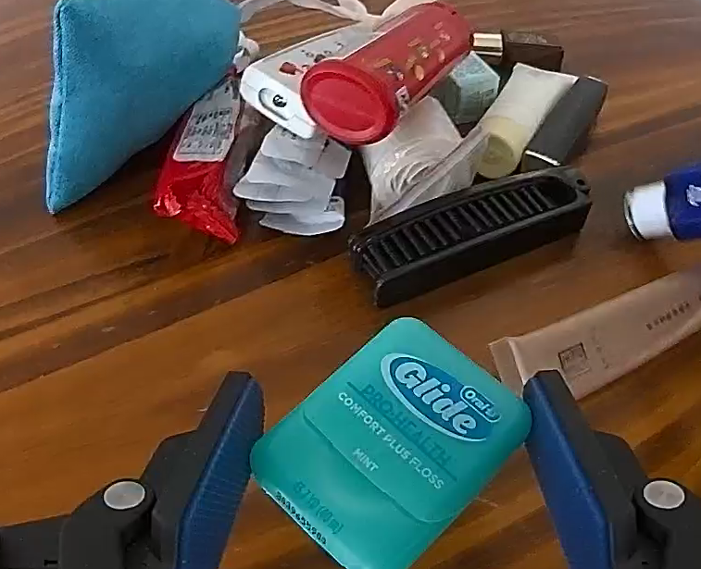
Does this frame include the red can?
yes
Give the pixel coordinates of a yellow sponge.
I don't see a yellow sponge.
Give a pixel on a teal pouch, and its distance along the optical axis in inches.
(130, 83), 7.5 in
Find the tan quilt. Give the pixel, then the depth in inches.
No tan quilt in view, so I can't say.
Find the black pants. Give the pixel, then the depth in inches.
The camera can't see the black pants from here.
